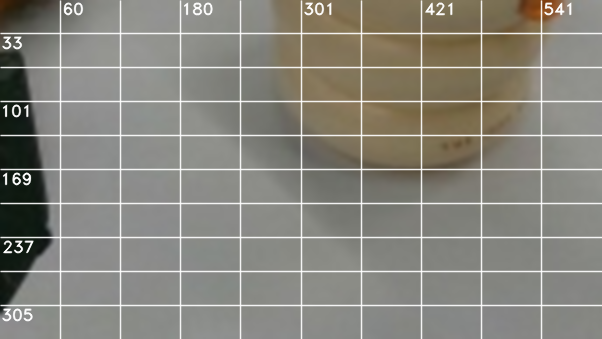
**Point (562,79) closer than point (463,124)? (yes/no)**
No.

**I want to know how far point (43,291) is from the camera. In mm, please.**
Approx. 257 mm.

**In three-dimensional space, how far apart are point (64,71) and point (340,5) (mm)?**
Approx. 139 mm.

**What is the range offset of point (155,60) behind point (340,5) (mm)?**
Approx. 90 mm.

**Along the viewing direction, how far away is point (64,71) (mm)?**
Approx. 317 mm.

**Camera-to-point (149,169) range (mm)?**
Approx. 287 mm.

